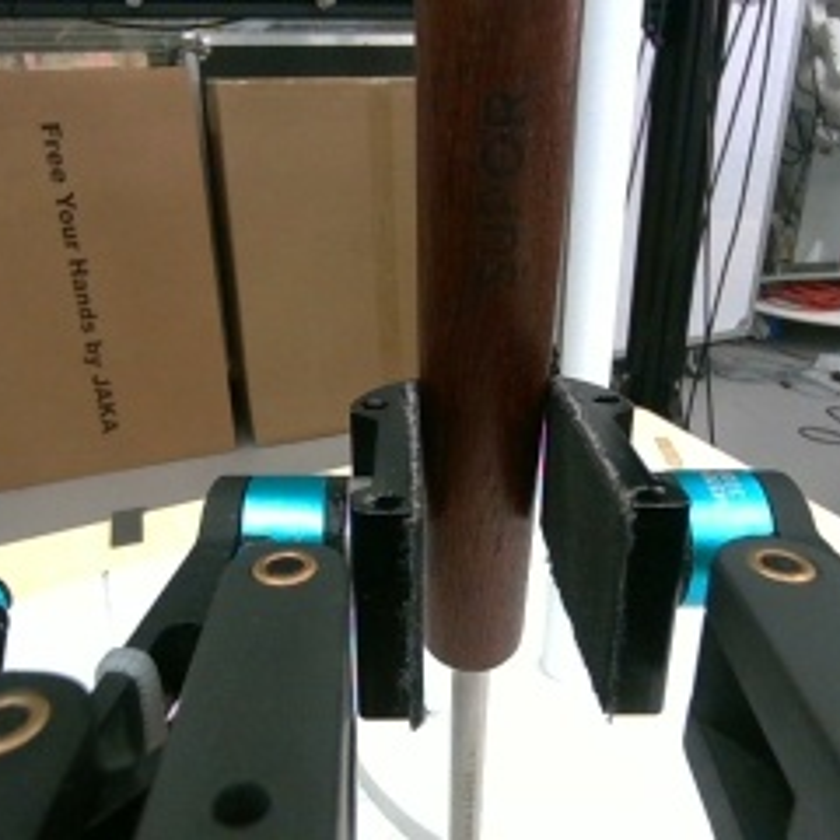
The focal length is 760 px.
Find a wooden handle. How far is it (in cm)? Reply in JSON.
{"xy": [495, 43], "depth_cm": 8.5}
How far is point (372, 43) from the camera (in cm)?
198.2
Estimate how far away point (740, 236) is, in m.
2.43
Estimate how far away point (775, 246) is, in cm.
285.5
